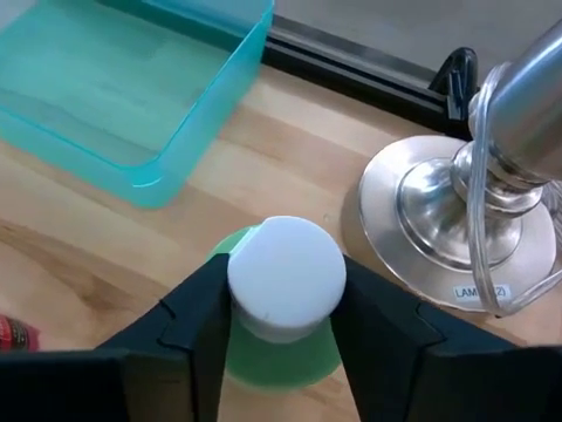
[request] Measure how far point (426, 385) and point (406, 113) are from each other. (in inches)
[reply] ~11.7 inches.
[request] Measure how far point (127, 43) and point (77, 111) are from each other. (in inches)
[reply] ~3.3 inches.
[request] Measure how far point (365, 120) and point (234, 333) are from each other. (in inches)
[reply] ~10.2 inches.
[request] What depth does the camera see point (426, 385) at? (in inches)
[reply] ~2.4 inches.
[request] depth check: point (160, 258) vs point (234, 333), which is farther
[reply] Point (160, 258).
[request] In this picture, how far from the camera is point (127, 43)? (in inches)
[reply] ~13.1 inches.
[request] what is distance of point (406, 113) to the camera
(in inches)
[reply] ~12.8 inches.
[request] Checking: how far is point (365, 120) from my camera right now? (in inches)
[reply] ~12.7 inches.
